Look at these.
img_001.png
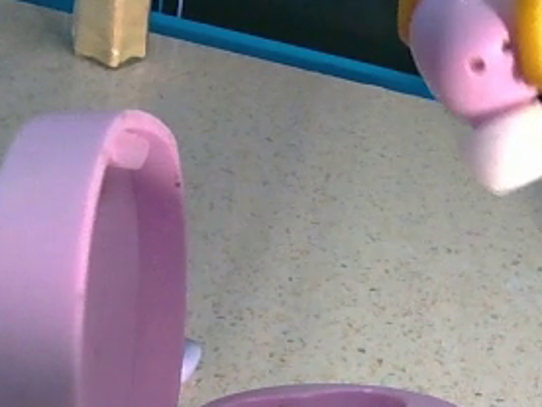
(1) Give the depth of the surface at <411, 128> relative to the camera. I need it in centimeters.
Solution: roughly 58.6 centimeters
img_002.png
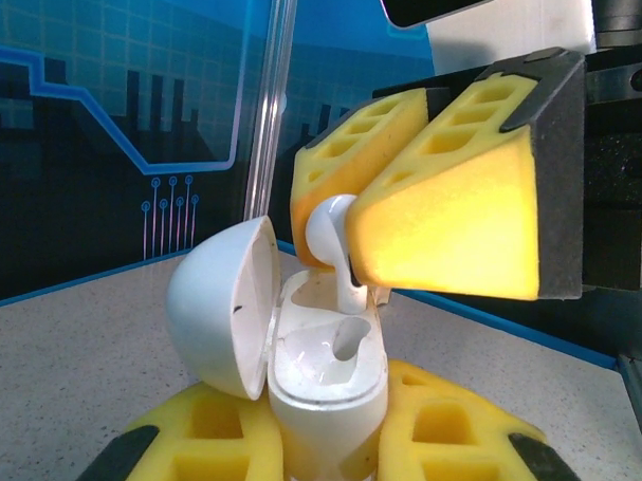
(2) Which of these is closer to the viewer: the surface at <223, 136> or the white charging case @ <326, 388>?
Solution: the white charging case @ <326, 388>
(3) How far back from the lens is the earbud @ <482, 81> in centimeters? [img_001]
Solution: roughly 8.4 centimeters
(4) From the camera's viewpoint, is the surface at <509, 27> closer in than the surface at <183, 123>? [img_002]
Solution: yes
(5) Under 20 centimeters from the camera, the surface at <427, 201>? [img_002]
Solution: yes
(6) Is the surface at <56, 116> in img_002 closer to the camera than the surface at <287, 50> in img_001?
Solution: yes
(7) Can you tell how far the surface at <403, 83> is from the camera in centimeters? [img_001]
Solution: roughly 70.1 centimeters
